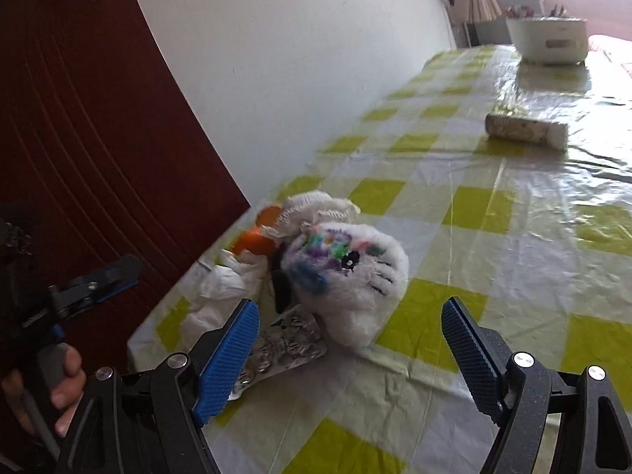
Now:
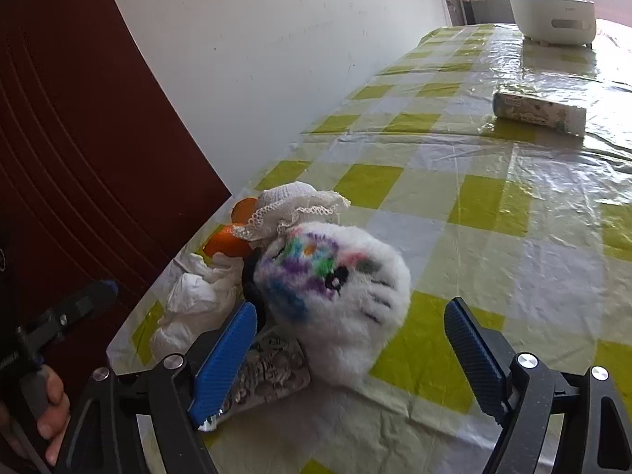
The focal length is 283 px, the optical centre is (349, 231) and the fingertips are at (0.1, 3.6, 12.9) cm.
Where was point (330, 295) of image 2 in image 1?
[346, 272]
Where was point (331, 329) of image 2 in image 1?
[346, 297]
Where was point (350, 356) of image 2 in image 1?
[361, 319]
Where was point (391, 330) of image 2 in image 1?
[393, 301]
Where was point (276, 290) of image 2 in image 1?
[301, 272]
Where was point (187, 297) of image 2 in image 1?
[220, 284]
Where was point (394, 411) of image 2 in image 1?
[397, 372]
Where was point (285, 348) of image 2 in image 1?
[304, 325]
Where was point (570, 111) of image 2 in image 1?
[551, 127]
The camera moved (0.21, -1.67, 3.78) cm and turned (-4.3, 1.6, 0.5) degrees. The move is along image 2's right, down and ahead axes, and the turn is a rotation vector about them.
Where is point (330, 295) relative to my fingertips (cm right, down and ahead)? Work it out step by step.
Match in image 1: (346, 272)
Lens distortion: small
Corrected for the turn = (346, 272) rotated by (4.3, -1.6, -0.5) degrees = (338, 251)
Parallax in y = 251 - 295 = -44 px
Pixels from centre = 251 - 231 = 20 px
Depth = (focal length * move down - pixels from centre * move ahead) / parallax = (283 * (-1.67) - 20 * 3.78) / (-44) = (-472.61 - 75.6) / (-44) = -548.21 / (-44) = 12.5 cm
Right of the camera = (x - centre x) * depth / focal length = (330 - 349) * 12.5 / 283 = -0.8 cm
Down from the camera = (y - centre y) * depth / focal length = (295 - 231) * 12.5 / 283 = 2.8 cm
From the fingertips = (right, down, depth) - fingertips = (-0.8, 2.8, 12.5) - (0.1, 3.6, 12.9) = (-0.9, -0.8, -0.4) cm
If I closed now, would that point be between the fingertips? yes
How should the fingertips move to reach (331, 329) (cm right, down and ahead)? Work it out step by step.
Match in image 1: (346, 297)
Lens distortion: small
Corrected for the turn = (346, 297) rotated by (4.3, -1.6, -0.5) degrees = (339, 275)
Parallax in y = 275 - 329 = -54 px
Pixels from centre = 275 - 231 = 44 px
Depth = (focal length * move down - pixels from centre * move ahead) / parallax = (283 * (-1.67) - 44 * 3.78) / (-54) = (-472.61 - 166.32) / (-54) = -638.93 / (-54) = 11.8 cm
Right of the camera = (x - centre x) * depth / focal length = (331 - 349) * 11.8 / 283 = -0.8 cm
Down from the camera = (y - centre y) * depth / focal length = (329 - 231) * 11.8 / 283 = 4.1 cm
From the fingertips = (right, down, depth) - fingertips = (-0.8, 4.1, 11.8) - (0.1, 3.6, 12.9) = (-0.9, 0.5, -1.1) cm
If I closed now, would that point be between the fingertips? yes
